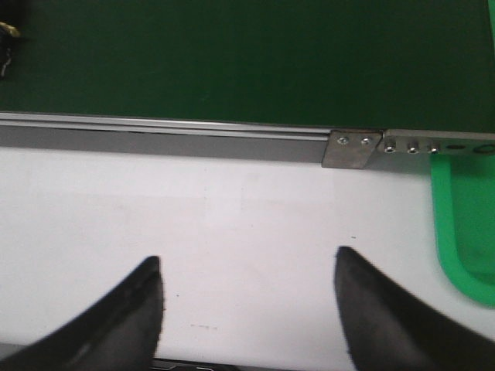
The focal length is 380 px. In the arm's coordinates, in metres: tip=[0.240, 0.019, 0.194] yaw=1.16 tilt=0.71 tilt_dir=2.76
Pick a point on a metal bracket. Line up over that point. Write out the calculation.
Metal bracket: at (349, 150)
Where the gripper would land: (261, 302)
Gap right in the image: about 0.069 m
Gap up in the image: about 0.104 m
Image right, in the arm's axes = (cos(yaw), sin(yaw)) = (cos(1.16), sin(1.16)) = (0.399, 0.917)
Image up, in the arm's axes = (-sin(yaw), cos(yaw)) = (-0.917, 0.399)
Move = gap right * image right + gap up * image up = 0.069 * (0.399, 0.917) + 0.104 * (-0.917, 0.399) = (-0.068, 0.105) m
Goal = tip + move = (0.240, 0.019) + (-0.068, 0.105) = (0.172, 0.124) m
Distance to move = sqrt((-0.068)^2 + 0.105^2) = 0.125 m
Lined up to begin with (within 0.02 m)? 0.125 >= 0.02, so no
